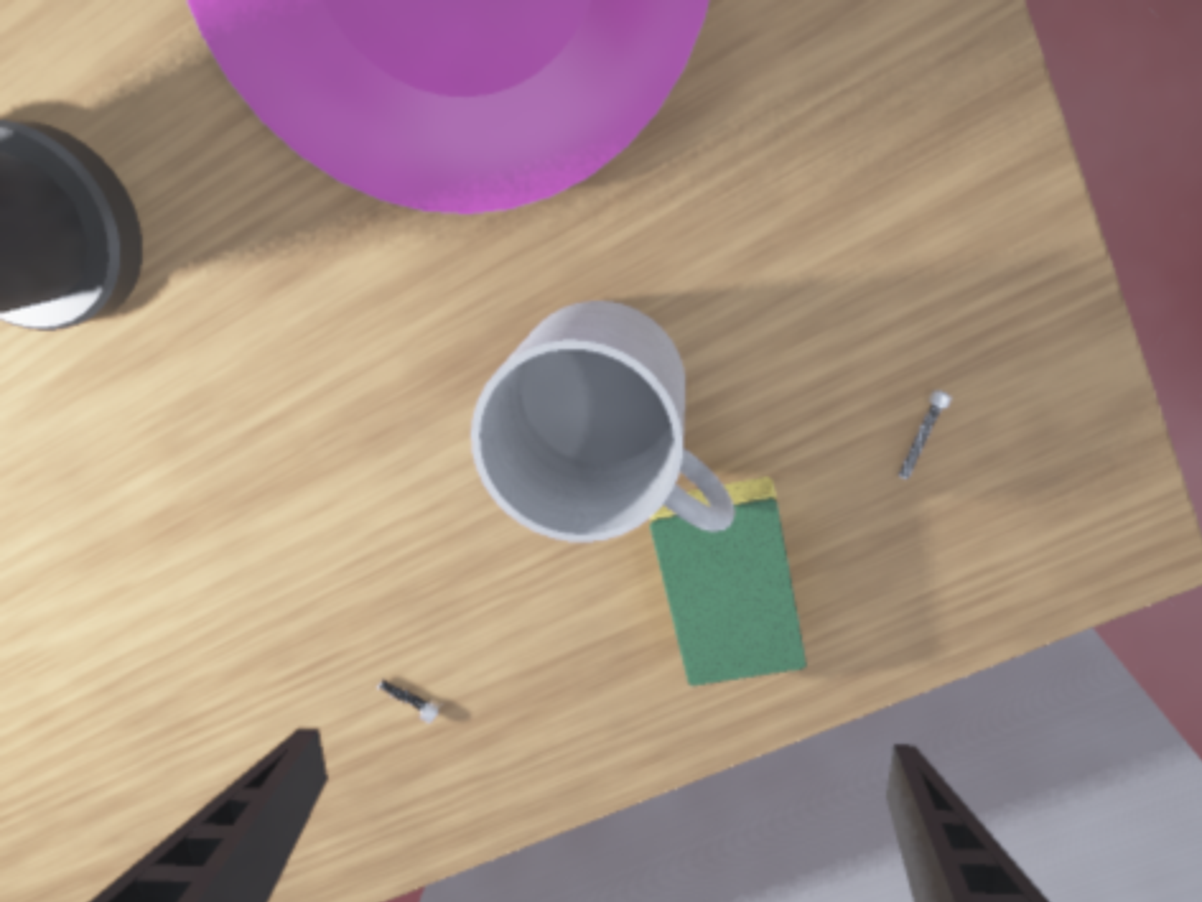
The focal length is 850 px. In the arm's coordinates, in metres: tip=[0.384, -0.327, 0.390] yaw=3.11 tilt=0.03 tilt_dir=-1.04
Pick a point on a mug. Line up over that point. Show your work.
Mug: pixel (592, 429)
Where the gripper would land: (669, 336)
Error right in the picture ~ -0.037 m
Error up in the picture ~ -0.045 m
Picture right, in the arm's axes = (cos(yaw), sin(yaw)) = (cos(3.11), sin(3.11)) = (-1.000, 0.032)
Picture up, in the arm's axes = (-sin(yaw), cos(yaw)) = (-0.032, -1.000)
Move = error right * picture right + error up * picture up = -0.037 * (-1.000, 0.032) + (-0.045) * (-0.032, -1.000) = (0.038, 0.044) m
New position = tip + move = (0.384, -0.327) + (0.038, 0.044) = (0.422, -0.283) m
Distance to move = sqrt(0.038**2 + 0.044**2) = 0.058 m
Lined up before moving (within 0.02 m)? 0.058 >= 0.02, so no
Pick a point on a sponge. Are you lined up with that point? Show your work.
Sponge: pixel (732, 589)
Where the gripper would land: (669, 336)
Error right in the picture ~ 0.034 m
Error up in the picture ~ -0.114 m
Picture right, in the arm's axes = (cos(yaw), sin(yaw)) = (cos(3.11), sin(3.11)) = (-1.000, 0.032)
Picture up, in the arm's axes = (-sin(yaw), cos(yaw)) = (-0.032, -1.000)
Move = error right * picture right + error up * picture up = 0.034 * (-1.000, 0.032) + (-0.114) * (-0.032, -1.000) = (-0.030, 0.115) m
New position = tip + move = (0.384, -0.327) + (-0.030, 0.115) = (0.354, -0.212) m
Distance to move = sqrt((-0.030)**2 + 0.115**2) = 0.119 m
Lined up (within 0.02 m)? 0.119 >= 0.02, so no
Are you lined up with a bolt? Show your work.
Bolt: pixel (925, 431)
Where the gripper would land: (669, 336)
Error right in the picture ~ 0.121 m
Error up in the picture ~ -0.041 m
Picture right, in the arm's axes = (cos(yaw), sin(yaw)) = (cos(3.11), sin(3.11)) = (-1.000, 0.032)
Picture up, in the arm's axes = (-sin(yaw), cos(yaw)) = (-0.032, -1.000)
Move = error right * picture right + error up * picture up = 0.121 * (-1.000, 0.032) + (-0.041) * (-0.032, -1.000) = (-0.120, 0.045) m
New position = tip + move = (0.384, -0.327) + (-0.120, 0.045) = (0.264, -0.282) m
Distance to move = sqrt((-0.120)**2 + 0.045**2) = 0.128 m
Lined up (within 0.02 m)? 0.128 >= 0.02, so no
